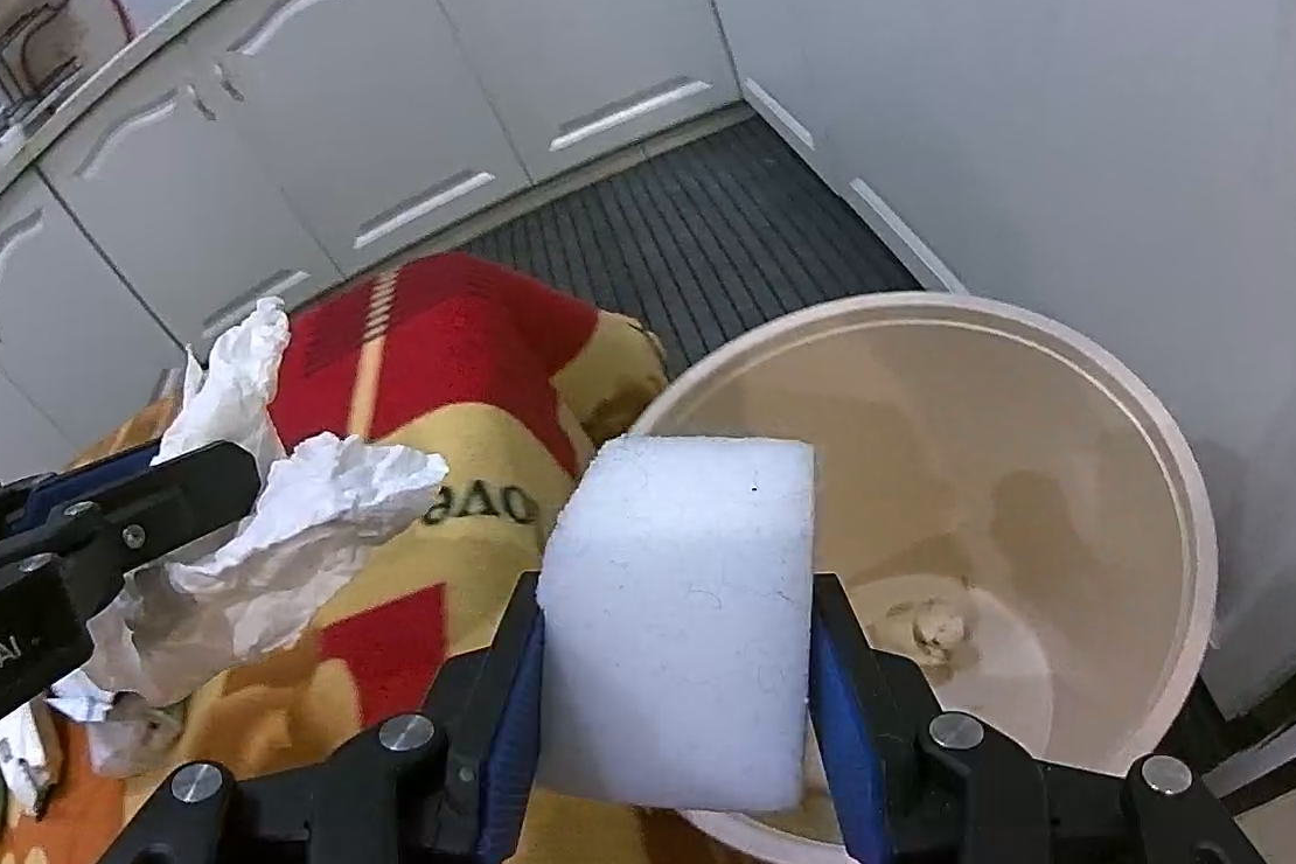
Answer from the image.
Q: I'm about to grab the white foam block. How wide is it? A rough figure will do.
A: Approximately 4 centimetres
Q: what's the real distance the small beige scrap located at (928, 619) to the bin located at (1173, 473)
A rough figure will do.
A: Approximately 24 centimetres
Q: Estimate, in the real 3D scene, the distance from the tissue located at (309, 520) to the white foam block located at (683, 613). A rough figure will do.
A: Approximately 7 centimetres
